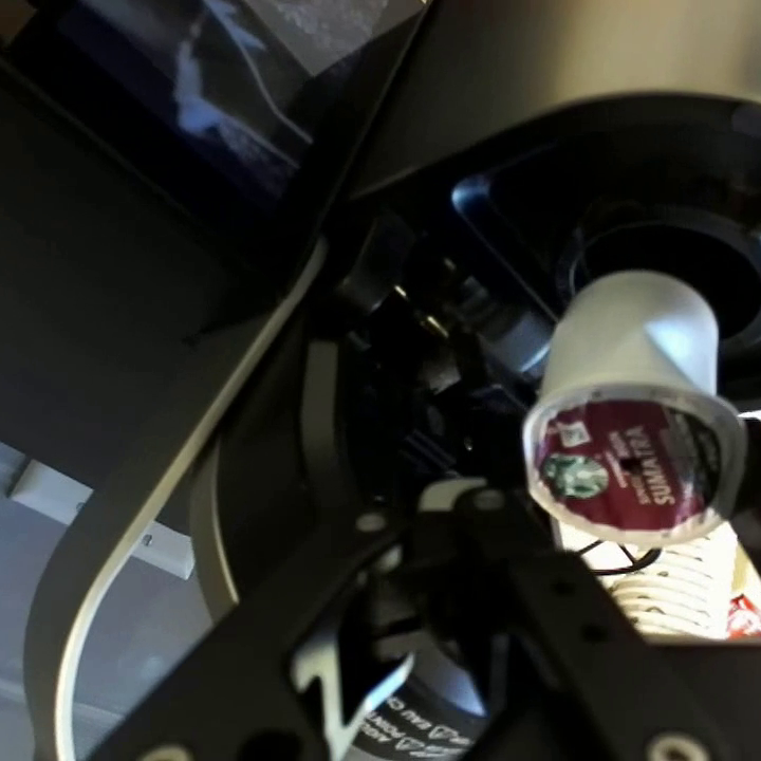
> 0.09m wide hole, the white coffee pod near (627, 466) pass or not
True or false?
True
> What's the distance from my viewpoint to the white coffee pod near (627, 466)? Answer in m.
0.162m
> need distance the coffee machine near (674, 48) to the white coffee pod near (627, 466)
Answer in m.
0.085m
